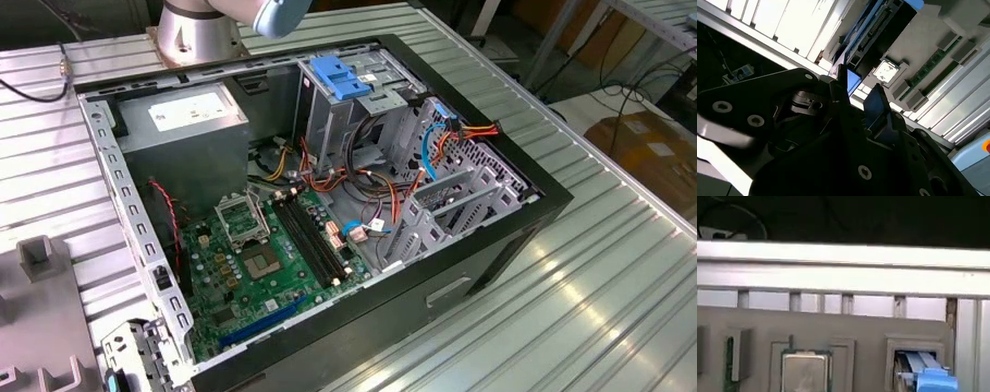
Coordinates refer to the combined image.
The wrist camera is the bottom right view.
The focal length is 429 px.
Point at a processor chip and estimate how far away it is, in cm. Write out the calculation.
Position in the image: (805, 375)
Edges: (780, 375), (830, 377)
Apparent size = √((830 - 780)² + (377 - 375)²) = 50 px
Actual size ≈ 3.6 cm
Depth = focal length · actual size / apparent size = 429 · 3.6 / 50 = 30.9 cm
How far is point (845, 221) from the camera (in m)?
1.16
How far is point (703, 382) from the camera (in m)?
0.32
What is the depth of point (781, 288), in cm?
32.6
